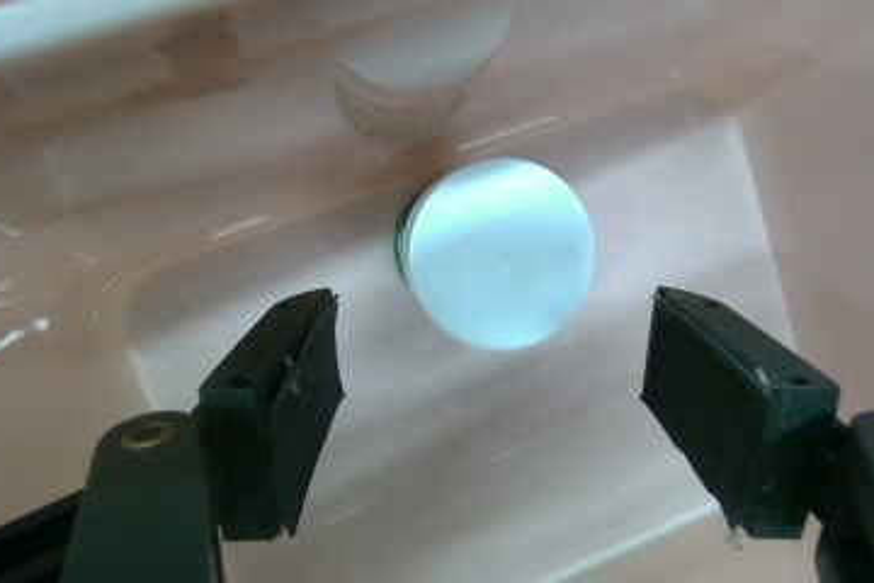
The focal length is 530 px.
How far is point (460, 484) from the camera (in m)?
0.17
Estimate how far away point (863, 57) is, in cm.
13.6
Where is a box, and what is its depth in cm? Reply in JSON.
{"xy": [74, 193], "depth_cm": 14.3}
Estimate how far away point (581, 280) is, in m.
0.11
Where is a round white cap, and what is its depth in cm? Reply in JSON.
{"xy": [501, 253], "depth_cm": 10.9}
